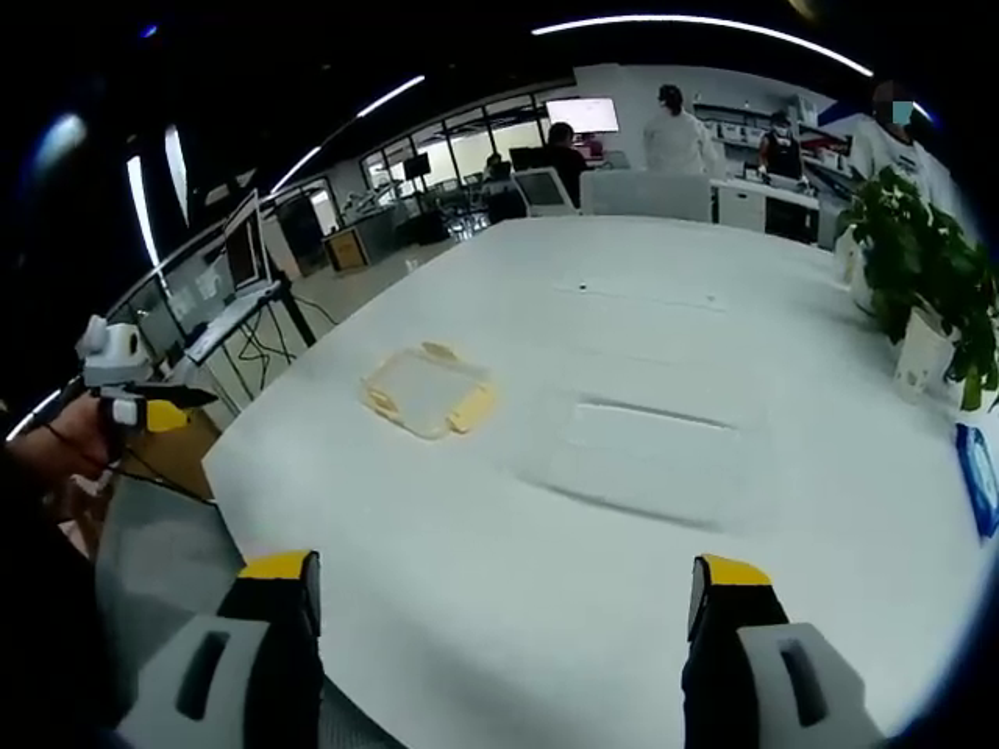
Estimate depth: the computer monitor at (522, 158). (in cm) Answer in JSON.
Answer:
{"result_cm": 386.0}
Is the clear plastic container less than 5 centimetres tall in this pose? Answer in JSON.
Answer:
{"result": true}
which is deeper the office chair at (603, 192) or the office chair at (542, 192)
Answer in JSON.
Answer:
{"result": "office chair at (542, 192)"}
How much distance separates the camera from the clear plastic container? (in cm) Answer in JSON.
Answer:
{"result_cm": 38.7}
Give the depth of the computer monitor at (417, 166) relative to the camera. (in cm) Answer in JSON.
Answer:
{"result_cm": 372.7}
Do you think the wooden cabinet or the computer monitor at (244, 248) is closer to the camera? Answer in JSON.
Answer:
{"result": "computer monitor"}
